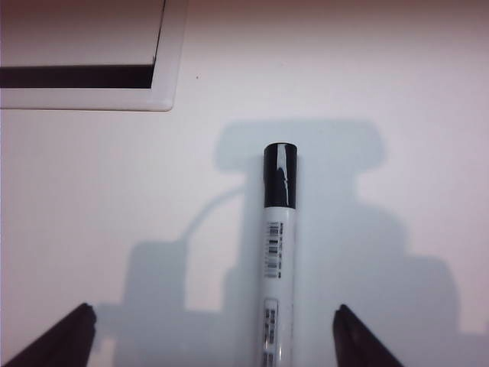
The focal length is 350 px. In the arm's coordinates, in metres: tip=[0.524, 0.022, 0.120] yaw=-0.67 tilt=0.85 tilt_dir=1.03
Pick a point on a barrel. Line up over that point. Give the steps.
Barrel: pixel (275, 261)
Spot straight below the gripper: (253, 305)
Offset right in the image ≈ 0.011 m
Offset up in the image ≈ 0.019 m
Image right, in the arm's axes = (cos(yaw), sin(yaw)) = (cos(-0.67), sin(-0.67)) = (0.784, -0.621)
Image up, in the arm's axes = (-sin(yaw), cos(yaw)) = (0.621, 0.784)
Move = offset right × image right + offset up × image up = 0.011 × (0.784, -0.621) + 0.019 × (0.621, 0.784) = (0.020, 0.008) m
Target = tip + move = (0.524, 0.022) + (0.020, 0.008) = (0.544, 0.030) m
Length of the move = √(0.020² + 0.008²) = 0.022 m
Lined up already (within 0.02 m)? 0.022 ≥ 0.02, so no
